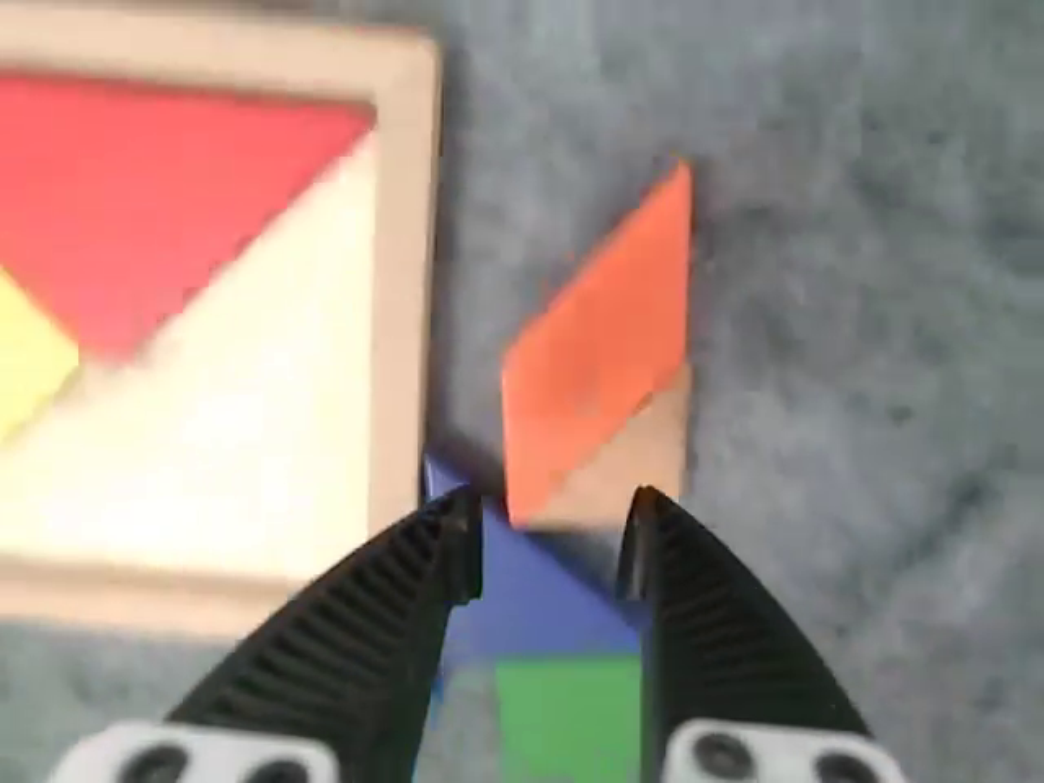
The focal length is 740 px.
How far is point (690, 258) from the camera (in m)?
0.139
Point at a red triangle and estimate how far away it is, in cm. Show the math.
Location: (136, 188)
Opposite edges: (164, 319), (186, 91)
Apparent span = √((186 - 164)² + (319 - 91)²) = 229 px
Real span ≈ 4.1 cm
Depth = focal length × real span / apparent span = 740 × 4.1 / 229 = 13.2 cm
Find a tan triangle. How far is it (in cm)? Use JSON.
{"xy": [643, 452], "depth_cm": 14.8}
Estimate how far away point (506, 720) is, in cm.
18.2
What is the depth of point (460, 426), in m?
0.155
